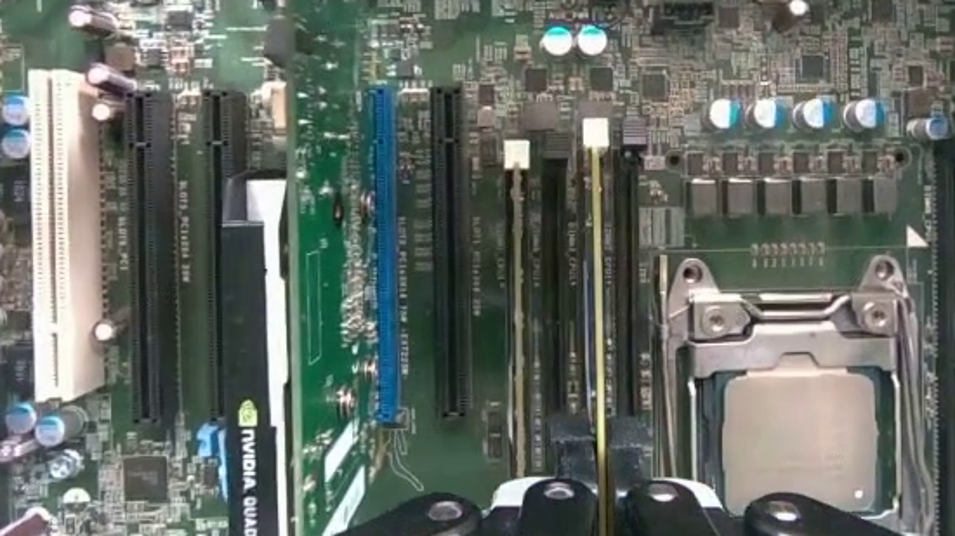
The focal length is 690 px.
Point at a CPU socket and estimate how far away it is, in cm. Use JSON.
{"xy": [799, 406], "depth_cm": 19.1}
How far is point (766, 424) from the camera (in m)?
0.19
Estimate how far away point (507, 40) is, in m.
0.19
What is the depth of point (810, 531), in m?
0.10
